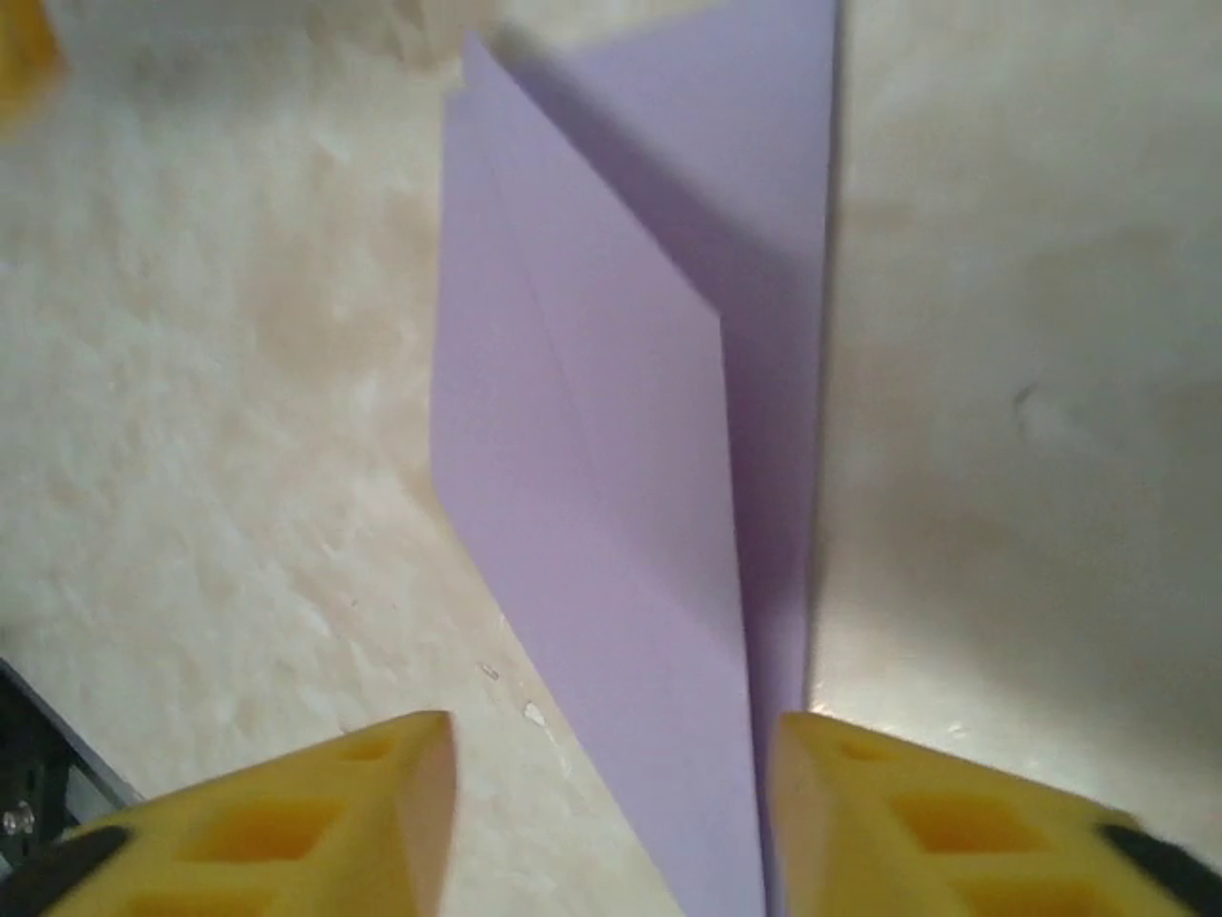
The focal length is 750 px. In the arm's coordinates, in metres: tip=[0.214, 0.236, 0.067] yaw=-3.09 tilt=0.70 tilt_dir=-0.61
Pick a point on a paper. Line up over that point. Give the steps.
Paper: at (631, 314)
Going straight down, the gripper lands at: (788, 640)
Error right in the picture ≈ -0.034 m
Error up in the picture ≈ 0.064 m
Picture right, in the arm's axes = (cos(yaw), sin(yaw)) = (cos(-3.09), sin(-3.09)) = (-0.999, -0.052)
Picture up, in the arm's axes = (-sin(yaw), cos(yaw)) = (0.052, -0.999)
Move = error right · picture right + error up · picture up = -0.034 · (-0.999, -0.052) + 0.064 · (0.052, -0.999) = (0.037, -0.062) m
Target = tip + move = (0.214, 0.236) + (0.037, -0.062) = (0.251, 0.174) m
Length of the move = √(0.037² + (-0.062)²) = 0.072 m
Lined up already (within 0.02 m)? 0.072 ≥ 0.02, so no
